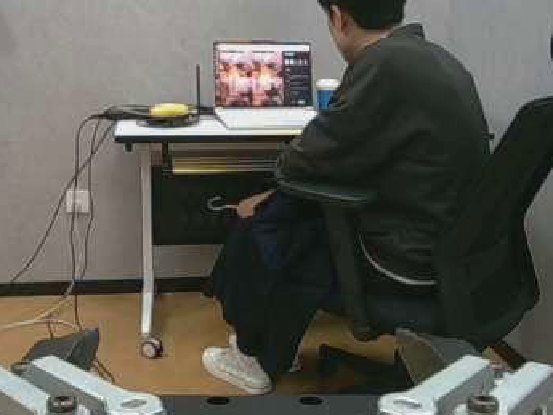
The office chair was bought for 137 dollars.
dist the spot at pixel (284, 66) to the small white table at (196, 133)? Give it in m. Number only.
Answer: 0.50
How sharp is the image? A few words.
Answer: slightly soft, low resolution
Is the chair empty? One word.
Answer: No
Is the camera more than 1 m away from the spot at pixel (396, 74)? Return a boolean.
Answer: true
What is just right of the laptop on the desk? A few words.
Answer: a blue cup with a white lid
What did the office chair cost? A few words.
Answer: 137 dollars
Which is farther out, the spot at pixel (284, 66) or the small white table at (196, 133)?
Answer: spot at pixel (284, 66)
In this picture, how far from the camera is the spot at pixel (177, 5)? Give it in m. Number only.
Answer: 2.21
